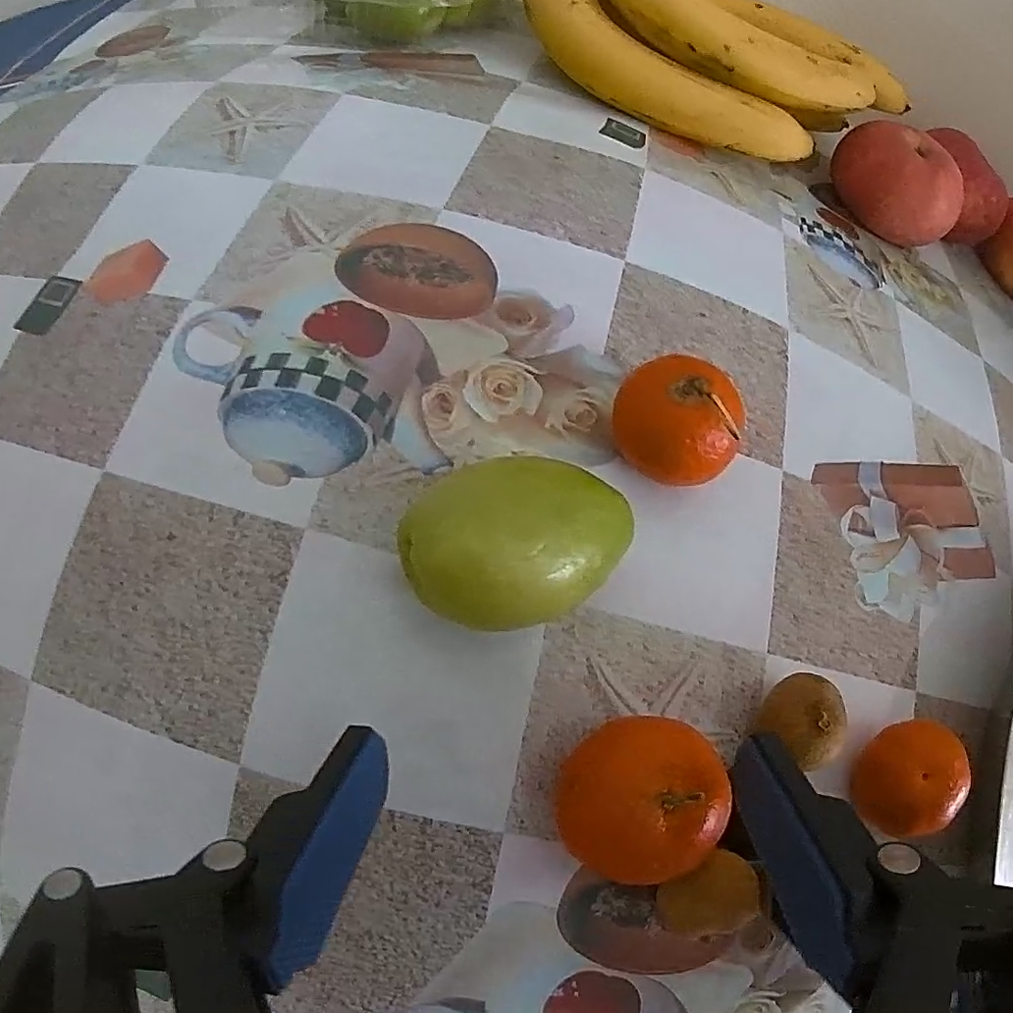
(1) To grasp the green fruit at (504, 545), what opening width is needed? Give it in centimetres. Tell me briefly.
Solution: Just about 3.7 centimeters.
(2) How long is the green fruit at (504, 545), measured along its longest visible side? Give it in centimetres. Tell me briefly.
Solution: Somewhere around 5.4 centimeters.
(3) So which is further, the green fruit at (504, 545) or the small brown fruit at (803, 709)? Tell me briefly.
Solution: The more distant is the small brown fruit.
